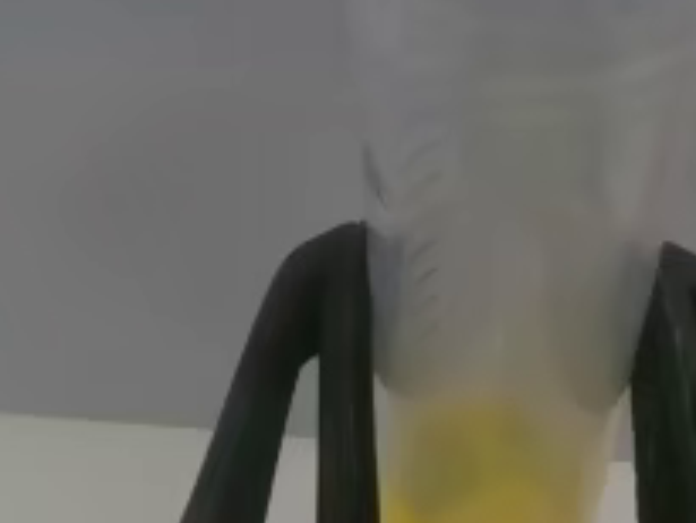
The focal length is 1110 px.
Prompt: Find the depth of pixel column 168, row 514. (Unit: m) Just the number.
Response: 0.413

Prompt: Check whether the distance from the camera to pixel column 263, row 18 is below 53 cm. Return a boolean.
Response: true

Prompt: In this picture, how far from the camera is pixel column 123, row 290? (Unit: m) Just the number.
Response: 0.407

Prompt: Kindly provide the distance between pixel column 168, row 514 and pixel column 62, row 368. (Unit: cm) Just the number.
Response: 7.1

